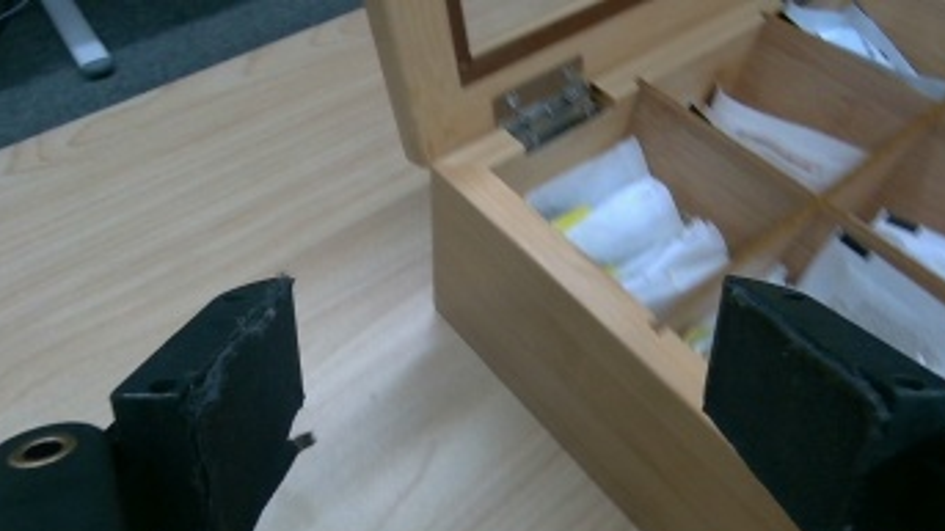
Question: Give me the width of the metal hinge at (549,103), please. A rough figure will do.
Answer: 2 centimeters or so.

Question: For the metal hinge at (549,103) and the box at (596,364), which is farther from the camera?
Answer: The metal hinge is the farther one.

